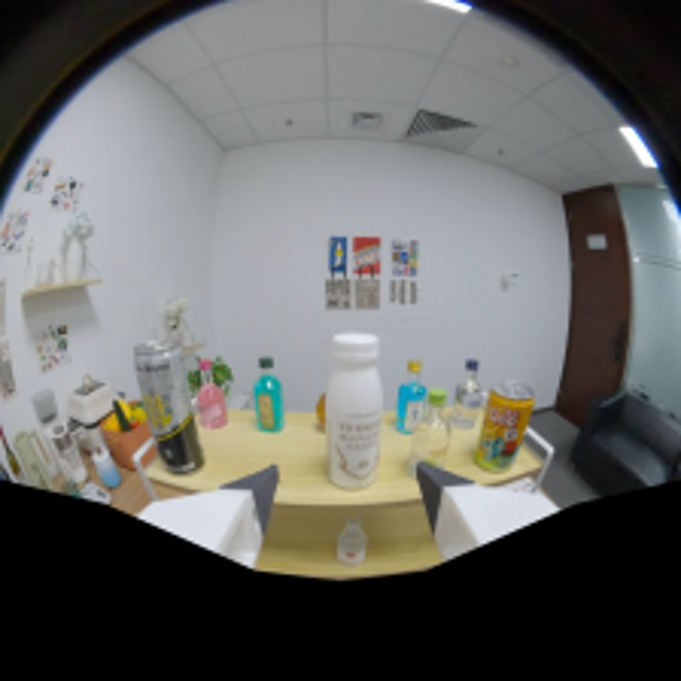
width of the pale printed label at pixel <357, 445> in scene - 4.2 cm
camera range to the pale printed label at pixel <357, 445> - 22.2 cm
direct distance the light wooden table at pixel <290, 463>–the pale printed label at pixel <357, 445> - 9.9 cm
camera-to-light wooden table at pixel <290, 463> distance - 27.4 cm
